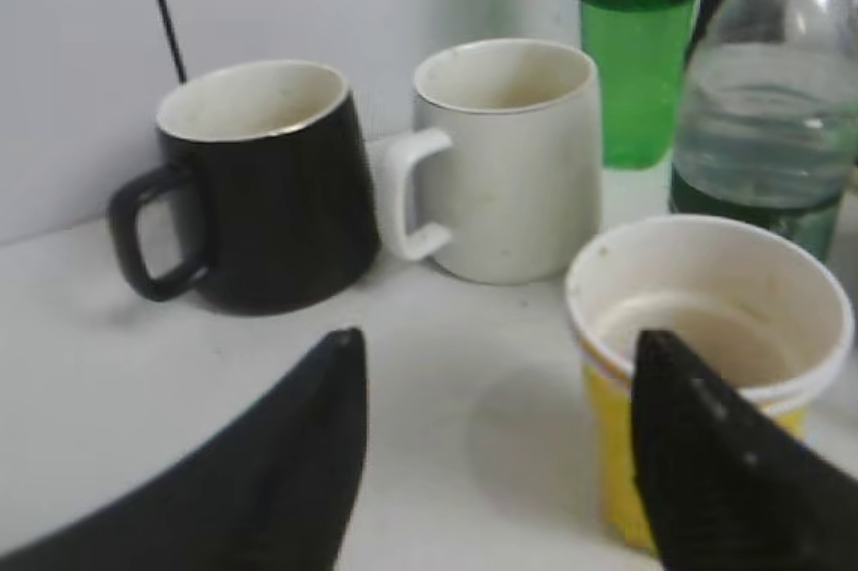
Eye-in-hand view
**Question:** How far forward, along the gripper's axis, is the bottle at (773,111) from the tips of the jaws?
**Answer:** around 0.126 m

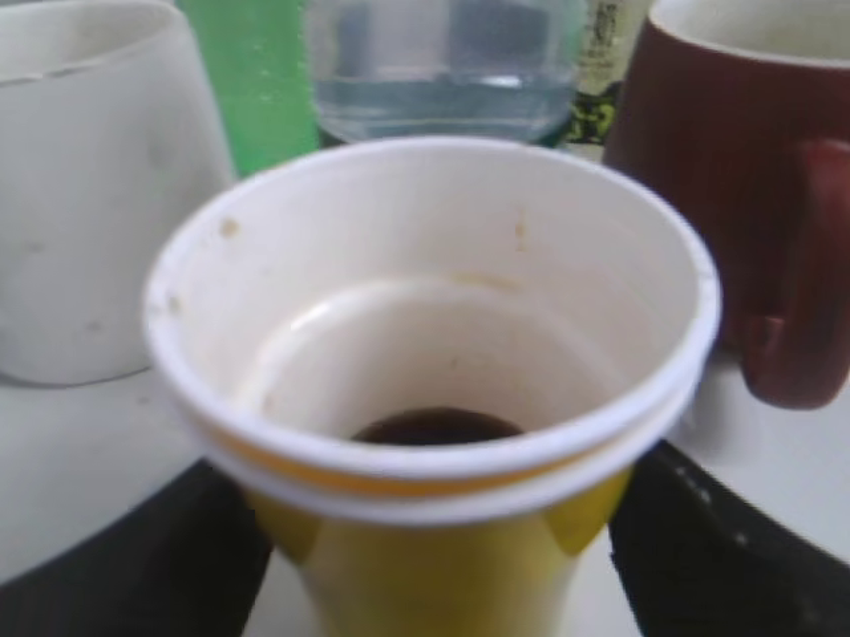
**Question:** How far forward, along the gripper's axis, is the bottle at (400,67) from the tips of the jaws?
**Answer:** around 0.029 m

